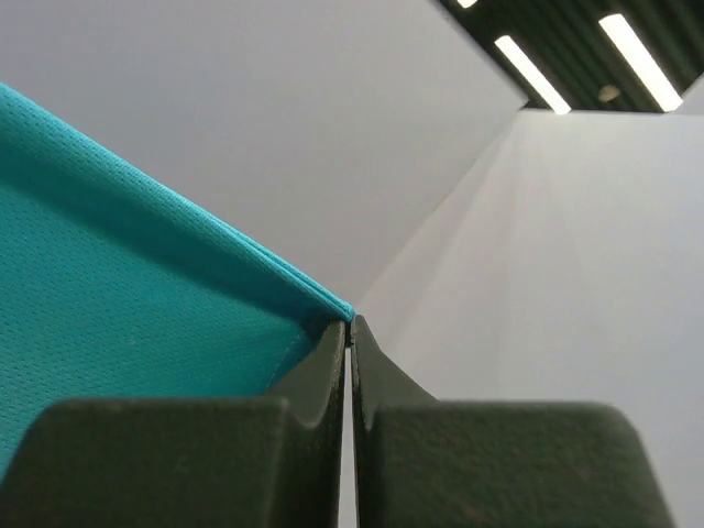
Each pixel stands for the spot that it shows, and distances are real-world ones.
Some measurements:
Measured point to point, the point at [559, 254] and the point at [336, 229] are 38.4 centimetres apart.
Between the point at [559, 254] and the point at [418, 389], the lens is nearest to the point at [418, 389].
The camera is separated from the point at [92, 473] by 3.1 centimetres.
Measured in 3D, the distance from the point at [264, 20] to the point at [552, 386] is 63.6 centimetres.
Measured point to point, the point at [418, 389] and the point at [92, 473] are 6.1 centimetres apart.
The camera is separated from the point at [552, 386] by 43.5 centimetres.
In terms of distance to the camera, between the point at [264, 20] and the point at [617, 305] the larger belongs to the point at [264, 20].
